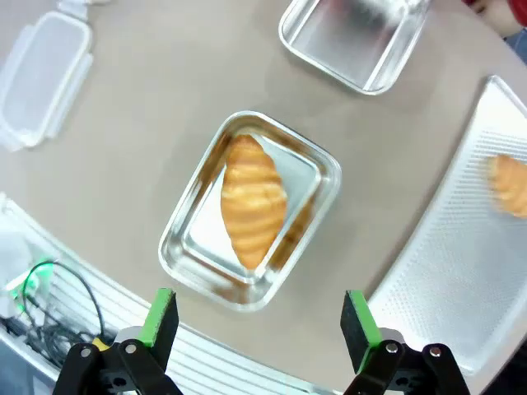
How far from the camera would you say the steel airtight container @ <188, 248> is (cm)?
34.2 cm.
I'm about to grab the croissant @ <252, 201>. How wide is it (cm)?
Approximately 6.8 cm.
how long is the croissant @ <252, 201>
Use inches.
It's 5.6 in long.
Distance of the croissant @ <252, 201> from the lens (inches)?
Roughly 11.5 in from the viewpoint.
